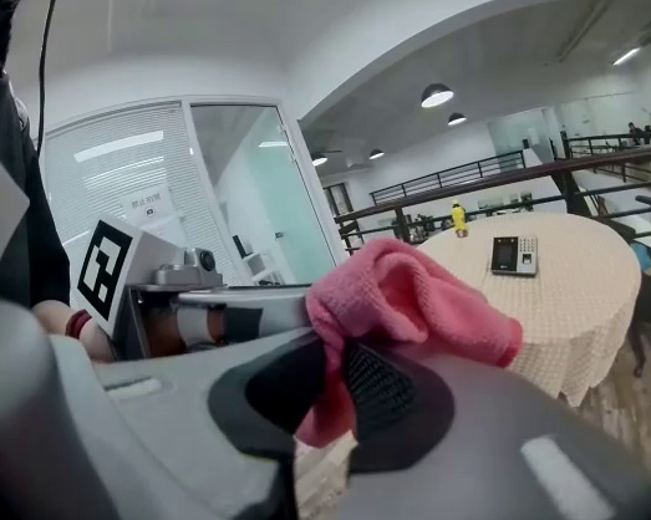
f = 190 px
depth order point 184,199 vs point 448,250 - farther:
point 184,199
depth order point 487,171 vs point 331,67 - farther:
point 487,171
depth order point 260,110 vs point 479,234 - farther:
point 260,110
point 262,77 depth estimate:
1.5 metres
